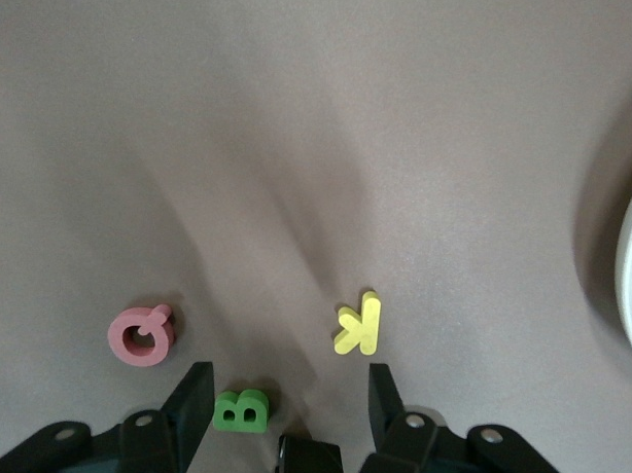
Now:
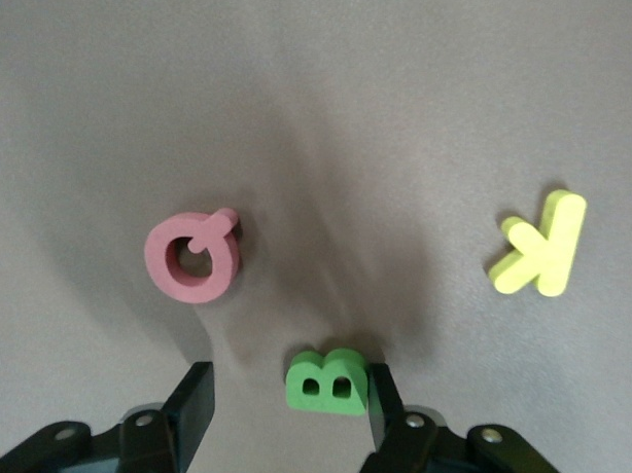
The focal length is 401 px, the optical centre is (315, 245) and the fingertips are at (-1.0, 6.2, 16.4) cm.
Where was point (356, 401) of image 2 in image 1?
[259, 424]
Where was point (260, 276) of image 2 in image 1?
[189, 345]
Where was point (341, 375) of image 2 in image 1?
[249, 407]
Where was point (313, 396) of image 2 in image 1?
[230, 421]
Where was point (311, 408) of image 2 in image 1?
[229, 429]
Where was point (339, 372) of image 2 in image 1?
[247, 405]
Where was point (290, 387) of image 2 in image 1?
[215, 416]
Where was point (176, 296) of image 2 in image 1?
[130, 362]
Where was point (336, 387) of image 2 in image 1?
[245, 415]
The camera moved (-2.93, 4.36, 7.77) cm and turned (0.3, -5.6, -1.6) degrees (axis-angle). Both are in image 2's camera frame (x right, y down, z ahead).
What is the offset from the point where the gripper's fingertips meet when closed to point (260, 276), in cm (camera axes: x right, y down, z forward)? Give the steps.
Same point in image 1: (189, 345)
Lens distortion: small
With the camera's turn undone = (189, 345) rotated by (-0.3, 5.6, 1.6) degrees = (228, 342)
Shift in y = 342 - 276 = 66 px
Pixels from centre = 342 - 245 = 97 px
Depth = (focal length * move down - pixels from centre * move ahead) / shift = (401 * 4.36 - 97 * 7.77) / 66 = (1748.36 - 753.69) / 66 = 994.67 / 66 = 15.1 cm
Right of the camera = (x - centre x) * depth / focal length = (260 - 315) * 15.1 / 401 = -2.1 cm
Down from the camera = (y - centre y) * depth / focal length = (276 - 245) * 15.1 / 401 = 1.2 cm
From the fingertips = (right, down, depth) - fingertips = (-2.1, 1.2, 15.1) - (-1.0, 6.2, 16.4) = (-1.1, -5.0, -1.3) cm
Between the fingers? no
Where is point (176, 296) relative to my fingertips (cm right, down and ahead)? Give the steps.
Same point in image 1: (130, 362)
Lens distortion: small
With the camera's turn undone = (130, 362) rotated by (-0.3, 5.6, 1.6) degrees = (172, 355)
Shift in y = 355 - 296 = 59 px
Pixels from centre = 355 - 245 = 110 px
Depth = (focal length * move down - pixels from centre * move ahead) / shift = (401 * 4.36 - 110 * 7.77) / 59 = (1748.36 - 854.7) / 59 = 893.66 / 59 = 15.1 cm
Right of the camera = (x - centre x) * depth / focal length = (176 - 315) * 15.1 / 401 = -5.2 cm
Down from the camera = (y - centre y) * depth / focal length = (296 - 245) * 15.1 / 401 = 1.9 cm
From the fingertips = (right, down, depth) - fingertips = (-5.2, 1.9, 15.1) - (-1.0, 6.2, 16.4) = (-4.2, -4.3, -1.3) cm
Between the fingers? no
